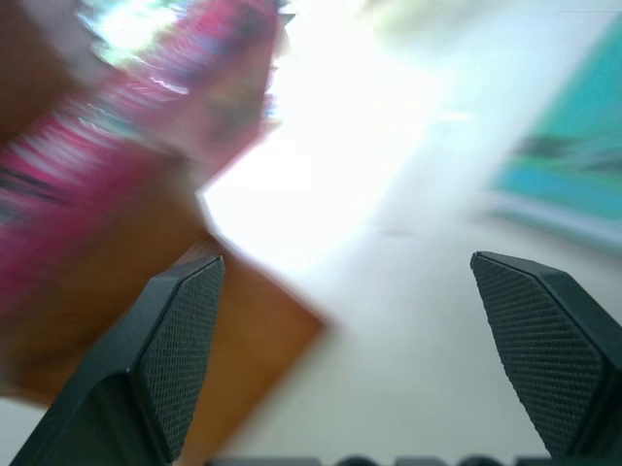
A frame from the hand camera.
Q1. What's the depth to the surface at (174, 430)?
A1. The surface at (174, 430) sits about 7.0 centimetres away.

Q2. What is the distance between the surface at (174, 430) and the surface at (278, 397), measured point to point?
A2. About 22.9 centimetres apart.

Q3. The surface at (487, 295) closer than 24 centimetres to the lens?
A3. yes

